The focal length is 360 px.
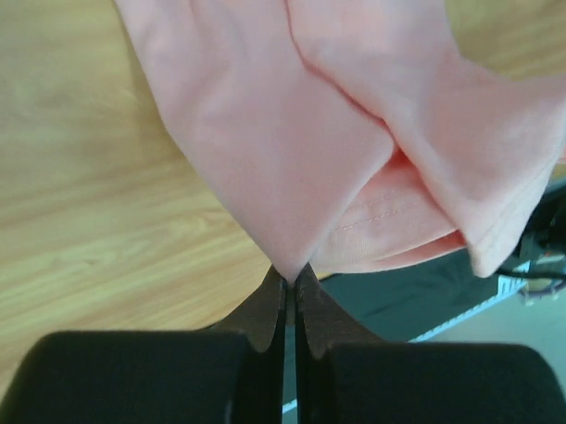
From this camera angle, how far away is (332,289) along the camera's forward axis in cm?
29.7

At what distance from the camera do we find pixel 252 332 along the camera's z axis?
0.246 ft

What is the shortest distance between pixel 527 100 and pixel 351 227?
0.355ft

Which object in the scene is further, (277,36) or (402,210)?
(277,36)

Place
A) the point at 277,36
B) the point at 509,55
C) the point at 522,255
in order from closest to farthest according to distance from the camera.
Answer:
the point at 277,36, the point at 509,55, the point at 522,255

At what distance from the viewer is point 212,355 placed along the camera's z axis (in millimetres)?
32

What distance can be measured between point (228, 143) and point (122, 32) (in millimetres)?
74

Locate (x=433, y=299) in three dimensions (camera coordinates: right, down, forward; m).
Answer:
(0.149, 0.086, 0.349)

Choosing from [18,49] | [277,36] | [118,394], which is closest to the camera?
[118,394]

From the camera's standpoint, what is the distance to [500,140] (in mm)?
167

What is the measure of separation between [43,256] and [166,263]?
0.068m

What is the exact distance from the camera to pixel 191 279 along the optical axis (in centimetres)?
24.7

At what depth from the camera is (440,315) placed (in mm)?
363

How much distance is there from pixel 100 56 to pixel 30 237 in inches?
4.14

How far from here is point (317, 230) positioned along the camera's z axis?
0.142 m

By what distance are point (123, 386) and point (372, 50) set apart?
22.7cm

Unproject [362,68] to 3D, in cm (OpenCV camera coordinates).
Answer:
(4.7, -8.4, 21.1)

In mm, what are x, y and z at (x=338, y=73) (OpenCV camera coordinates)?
(32, -79, 207)

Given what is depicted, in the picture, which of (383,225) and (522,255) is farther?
(522,255)

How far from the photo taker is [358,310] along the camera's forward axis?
31.7cm

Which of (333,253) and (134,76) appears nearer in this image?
(333,253)

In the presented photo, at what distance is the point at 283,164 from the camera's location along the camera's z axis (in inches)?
7.40

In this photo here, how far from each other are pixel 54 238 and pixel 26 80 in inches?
3.30
